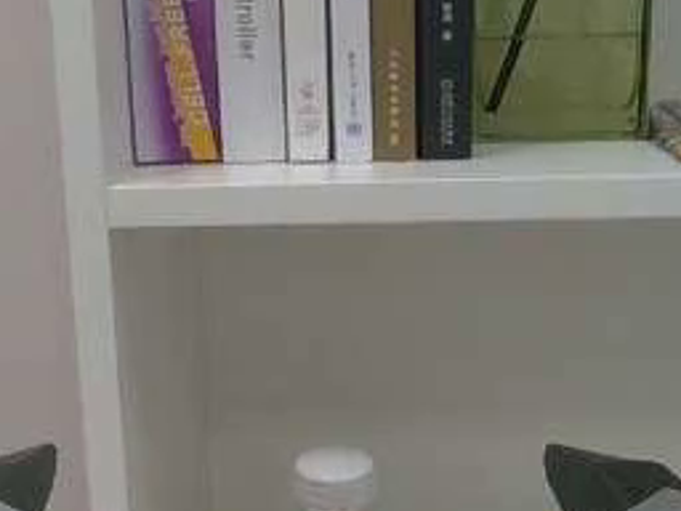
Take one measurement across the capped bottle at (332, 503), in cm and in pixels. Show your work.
True size ≈ 3.8 cm
Edges: (293, 503), (373, 503)
Size in pixels = 373 − 293 = 80 px
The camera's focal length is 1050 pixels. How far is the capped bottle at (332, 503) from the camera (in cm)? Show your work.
Depth = focal length × true size ÷ size in pixels = 1050 × 3.8 ÷ 80 = 49.9 cm
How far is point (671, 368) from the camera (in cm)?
68.5
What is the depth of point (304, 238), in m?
0.691
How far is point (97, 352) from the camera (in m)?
0.465
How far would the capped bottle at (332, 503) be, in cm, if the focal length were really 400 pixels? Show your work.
Depth = focal length × true size ÷ size in pixels = 400 × 3.8 ÷ 80 = 19.0 cm
